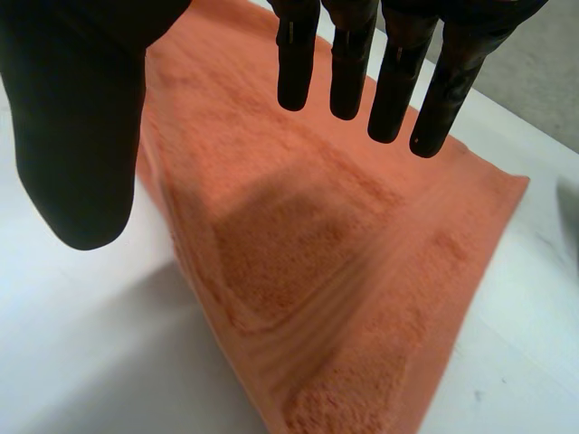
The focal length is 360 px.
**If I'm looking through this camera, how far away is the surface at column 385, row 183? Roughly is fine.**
approximately 27 cm

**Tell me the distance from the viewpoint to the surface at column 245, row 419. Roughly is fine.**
approximately 14 cm

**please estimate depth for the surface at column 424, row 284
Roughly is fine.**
approximately 22 cm

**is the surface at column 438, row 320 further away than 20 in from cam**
no

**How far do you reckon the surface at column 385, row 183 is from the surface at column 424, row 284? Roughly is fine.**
approximately 8 cm

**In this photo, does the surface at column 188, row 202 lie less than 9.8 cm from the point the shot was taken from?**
no

